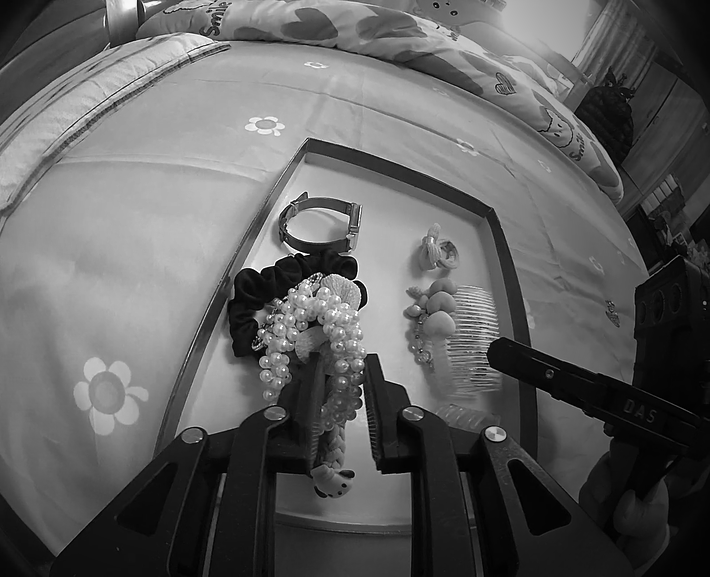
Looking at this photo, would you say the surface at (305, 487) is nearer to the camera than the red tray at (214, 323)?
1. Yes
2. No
1
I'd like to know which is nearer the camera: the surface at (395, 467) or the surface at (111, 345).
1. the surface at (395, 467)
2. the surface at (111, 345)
1
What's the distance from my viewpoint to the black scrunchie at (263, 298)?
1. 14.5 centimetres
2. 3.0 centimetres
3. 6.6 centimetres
1
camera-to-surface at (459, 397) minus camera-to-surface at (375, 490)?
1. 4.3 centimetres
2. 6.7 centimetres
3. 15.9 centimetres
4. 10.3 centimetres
1
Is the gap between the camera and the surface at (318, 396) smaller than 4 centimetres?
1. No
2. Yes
1
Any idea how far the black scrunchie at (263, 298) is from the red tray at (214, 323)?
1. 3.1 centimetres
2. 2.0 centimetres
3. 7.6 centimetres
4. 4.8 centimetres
1
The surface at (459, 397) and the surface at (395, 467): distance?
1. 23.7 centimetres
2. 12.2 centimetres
2
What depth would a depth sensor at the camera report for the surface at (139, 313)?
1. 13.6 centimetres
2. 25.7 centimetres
1
